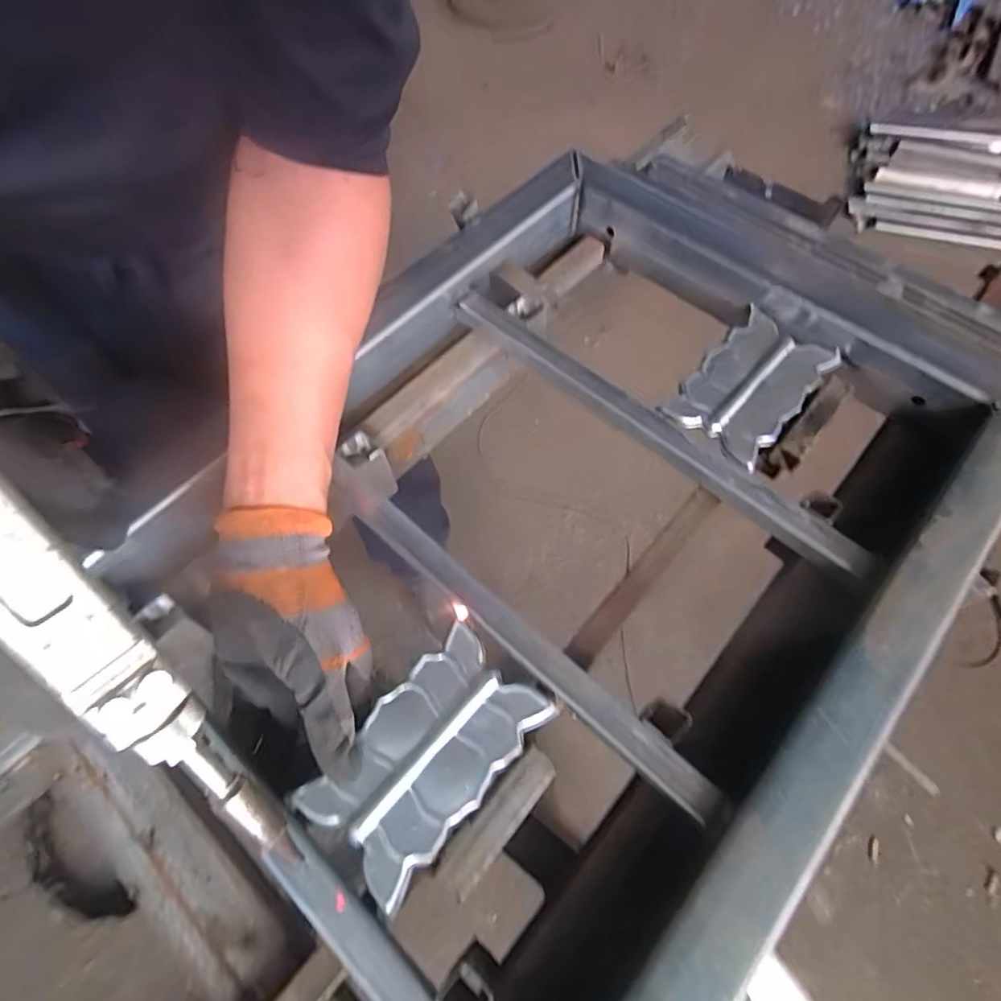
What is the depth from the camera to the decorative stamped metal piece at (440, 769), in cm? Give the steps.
Opposite edges: (541, 690), (366, 889)
Actual size across the view ≈ 14.8 cm
Size in the image = √((541 − 366)² + (889 − 690)²) = 265 px
Focal length ≈ 570 px
Depth = focal length × actual size / size in the image = 570 × 14.8 / 265 = 31.8 cm
